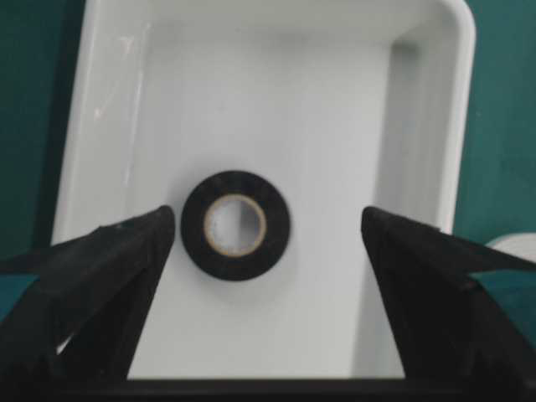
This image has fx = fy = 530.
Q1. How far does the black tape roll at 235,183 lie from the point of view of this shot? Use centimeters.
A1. 31.5

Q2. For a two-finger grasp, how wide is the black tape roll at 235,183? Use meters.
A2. 0.065

